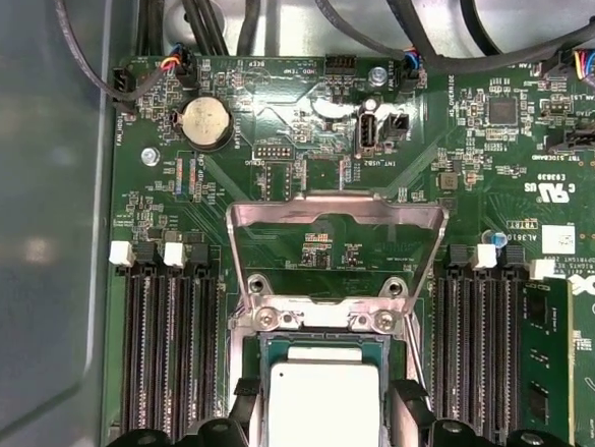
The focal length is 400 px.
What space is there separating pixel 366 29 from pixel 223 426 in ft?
0.561

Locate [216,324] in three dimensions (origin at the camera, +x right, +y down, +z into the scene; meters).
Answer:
(-0.033, 0.041, 0.162)

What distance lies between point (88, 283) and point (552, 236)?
0.187 meters

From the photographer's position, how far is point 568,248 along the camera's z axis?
0.162 m

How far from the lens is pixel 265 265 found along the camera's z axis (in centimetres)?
16.5

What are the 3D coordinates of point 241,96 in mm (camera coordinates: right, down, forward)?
(-24, -54, 169)

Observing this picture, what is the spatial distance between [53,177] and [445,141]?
0.149 m

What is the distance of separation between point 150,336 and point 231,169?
0.075 metres

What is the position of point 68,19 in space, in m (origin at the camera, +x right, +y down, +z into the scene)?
(-0.076, -0.068, 0.133)

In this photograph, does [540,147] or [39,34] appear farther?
[540,147]

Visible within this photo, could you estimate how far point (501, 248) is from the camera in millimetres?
150

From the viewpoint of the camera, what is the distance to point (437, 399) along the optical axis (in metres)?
0.159

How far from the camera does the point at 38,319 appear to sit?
0.128 metres

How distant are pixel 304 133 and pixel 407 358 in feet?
0.328

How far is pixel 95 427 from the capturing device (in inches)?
6.37

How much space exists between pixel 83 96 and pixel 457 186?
5.93 inches

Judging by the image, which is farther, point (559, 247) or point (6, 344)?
point (559, 247)

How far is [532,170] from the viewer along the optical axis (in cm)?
16.4

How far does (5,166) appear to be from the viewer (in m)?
0.113

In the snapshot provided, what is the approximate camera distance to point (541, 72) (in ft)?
0.545

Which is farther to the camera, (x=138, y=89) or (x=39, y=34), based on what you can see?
(x=138, y=89)
